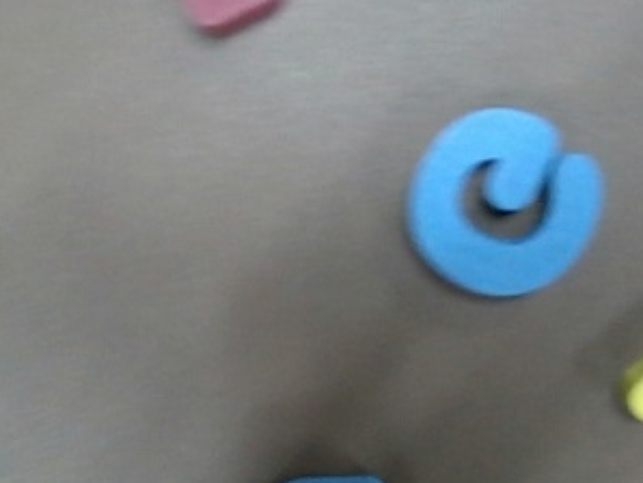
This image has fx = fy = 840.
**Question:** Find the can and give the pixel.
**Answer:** This photo doesn't show any can.

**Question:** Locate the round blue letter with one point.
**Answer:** column 503, row 201

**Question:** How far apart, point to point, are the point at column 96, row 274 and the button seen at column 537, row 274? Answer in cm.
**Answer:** I'd need a view that shows the button, and this one doesn't.

